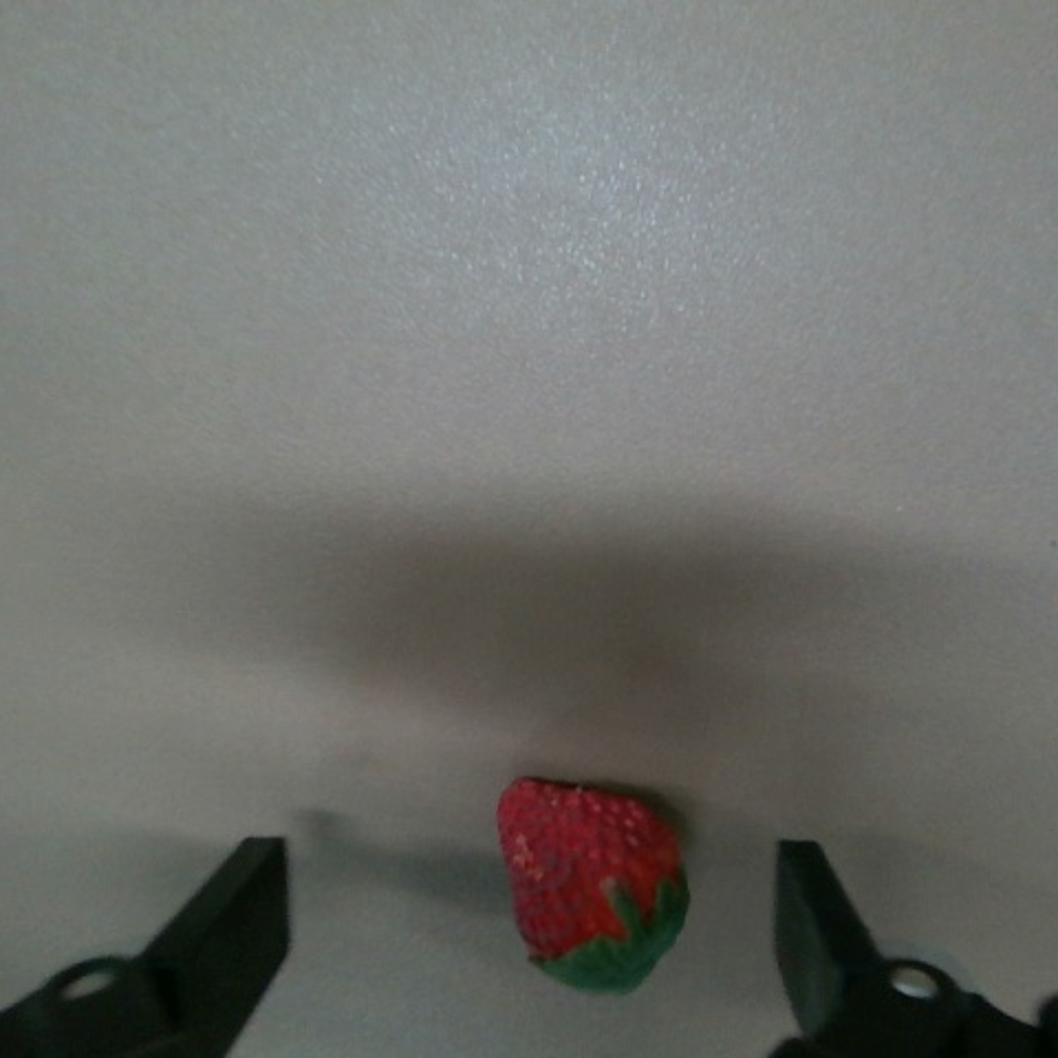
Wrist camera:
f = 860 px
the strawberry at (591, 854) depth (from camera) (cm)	14.3
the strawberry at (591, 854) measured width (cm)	2.9
